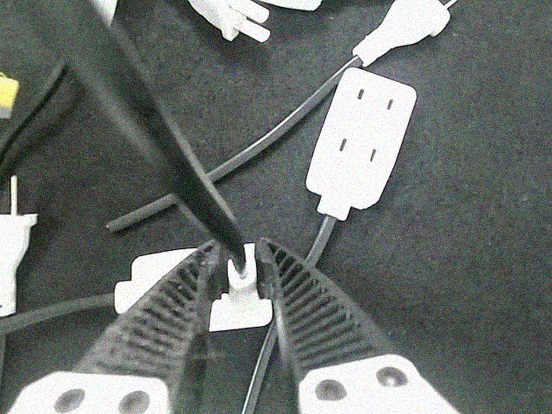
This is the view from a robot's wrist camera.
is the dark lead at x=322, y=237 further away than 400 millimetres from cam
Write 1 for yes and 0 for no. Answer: 0
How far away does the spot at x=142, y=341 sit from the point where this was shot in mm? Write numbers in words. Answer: Eighty-seven millimetres.
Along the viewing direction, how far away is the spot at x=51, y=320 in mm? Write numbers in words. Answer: One hundred fifty-four millimetres.
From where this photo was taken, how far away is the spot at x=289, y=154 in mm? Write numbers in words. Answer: One hundred sixty-four millimetres.
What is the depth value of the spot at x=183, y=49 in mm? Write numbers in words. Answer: One hundred sixty-eight millimetres.
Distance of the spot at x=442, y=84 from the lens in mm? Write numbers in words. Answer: One hundred seventy millimetres.
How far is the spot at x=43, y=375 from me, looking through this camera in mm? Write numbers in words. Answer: One hundred fifty-one millimetres.
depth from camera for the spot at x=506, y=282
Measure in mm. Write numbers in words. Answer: One hundred sixty-one millimetres.
